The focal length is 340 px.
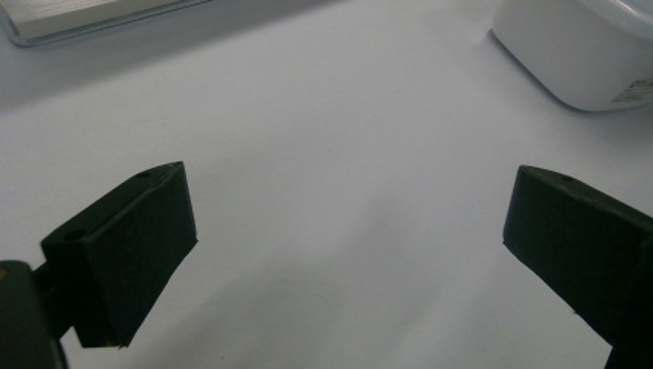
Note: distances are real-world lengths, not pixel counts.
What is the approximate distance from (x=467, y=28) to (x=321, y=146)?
7.66 inches

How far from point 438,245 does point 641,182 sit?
5.95 inches

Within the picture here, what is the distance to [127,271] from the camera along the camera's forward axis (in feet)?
0.216

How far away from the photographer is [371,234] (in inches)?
5.96

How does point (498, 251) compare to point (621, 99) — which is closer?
point (498, 251)

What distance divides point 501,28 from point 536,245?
248mm

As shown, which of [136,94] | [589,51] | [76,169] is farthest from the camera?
[589,51]

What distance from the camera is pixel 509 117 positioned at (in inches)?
8.61

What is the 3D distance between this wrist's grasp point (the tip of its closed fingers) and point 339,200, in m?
0.048

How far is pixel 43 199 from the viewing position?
13.6cm

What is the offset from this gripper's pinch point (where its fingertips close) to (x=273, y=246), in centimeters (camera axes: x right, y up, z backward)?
(-3.2, -2.4, -2.9)

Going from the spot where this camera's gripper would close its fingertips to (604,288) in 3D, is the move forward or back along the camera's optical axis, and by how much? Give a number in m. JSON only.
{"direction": "back", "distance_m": 0.045}

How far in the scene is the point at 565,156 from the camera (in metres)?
0.205

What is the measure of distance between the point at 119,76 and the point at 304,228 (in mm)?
136

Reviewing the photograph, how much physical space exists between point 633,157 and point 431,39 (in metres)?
0.159

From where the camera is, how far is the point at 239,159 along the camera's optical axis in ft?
0.537

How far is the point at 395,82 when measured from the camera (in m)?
0.221

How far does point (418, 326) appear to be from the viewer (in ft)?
0.427

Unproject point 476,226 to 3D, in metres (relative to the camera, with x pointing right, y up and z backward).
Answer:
(0.073, -0.021, -0.163)

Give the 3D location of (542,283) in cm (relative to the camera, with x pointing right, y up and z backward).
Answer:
(9.8, -4.5, -15.0)

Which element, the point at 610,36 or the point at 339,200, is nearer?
the point at 339,200

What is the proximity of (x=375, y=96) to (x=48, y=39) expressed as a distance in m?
0.191

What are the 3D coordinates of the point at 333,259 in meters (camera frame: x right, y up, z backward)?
(0.003, -0.031, -0.141)

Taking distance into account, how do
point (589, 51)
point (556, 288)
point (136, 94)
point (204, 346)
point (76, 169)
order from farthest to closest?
point (589, 51), point (136, 94), point (76, 169), point (204, 346), point (556, 288)

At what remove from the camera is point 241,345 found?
0.382 ft

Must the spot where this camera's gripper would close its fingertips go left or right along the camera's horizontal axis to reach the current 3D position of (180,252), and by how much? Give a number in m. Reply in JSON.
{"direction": "left", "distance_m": 0.047}
